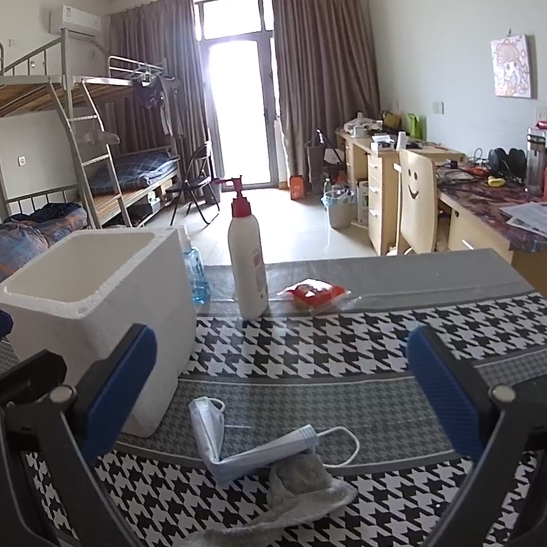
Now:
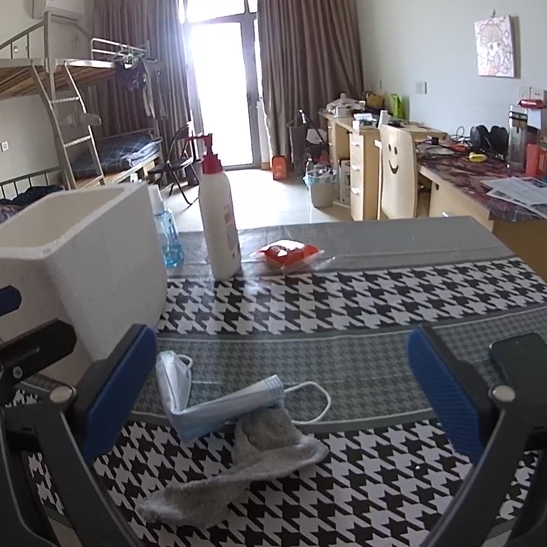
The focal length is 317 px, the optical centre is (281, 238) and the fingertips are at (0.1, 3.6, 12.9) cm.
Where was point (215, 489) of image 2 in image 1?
[257, 535]
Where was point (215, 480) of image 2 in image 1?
[257, 527]
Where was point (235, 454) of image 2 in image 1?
[270, 497]
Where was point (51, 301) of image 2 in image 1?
[87, 355]
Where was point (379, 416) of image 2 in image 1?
[403, 459]
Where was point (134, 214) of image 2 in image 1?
[166, 262]
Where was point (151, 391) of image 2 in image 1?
[184, 434]
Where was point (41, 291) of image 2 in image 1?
[76, 346]
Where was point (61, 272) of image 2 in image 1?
[98, 330]
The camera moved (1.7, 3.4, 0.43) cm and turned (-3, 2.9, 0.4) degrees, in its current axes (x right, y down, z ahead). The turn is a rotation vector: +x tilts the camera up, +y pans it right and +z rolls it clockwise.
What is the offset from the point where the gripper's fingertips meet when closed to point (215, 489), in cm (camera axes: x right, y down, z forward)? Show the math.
Same point in image 1: (257, 535)
Lens distortion: too large to triangulate
Depth by eye ≈ 13.0 cm
Right of the camera ≈ -3.7 cm
Down from the camera ≈ 13.8 cm
Offset = (right, down, depth) - fingertips = (-3.7, 13.8, 13.0) - (0.1, 3.6, 12.9) = (-3.8, 10.2, 0.1) cm
Would closing now pinch that exact spot? no
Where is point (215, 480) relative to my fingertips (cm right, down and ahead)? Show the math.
Same point in image 1: (257, 527)
Lens distortion: too large to triangulate
Depth by eye ≈ 13.3 cm
Right of the camera ≈ -3.7 cm
Down from the camera ≈ 13.3 cm
Offset = (right, down, depth) - fingertips = (-3.7, 13.3, 13.3) - (0.1, 3.6, 12.9) = (-3.8, 9.7, 0.4) cm
Would closing now pinch that exact spot? no
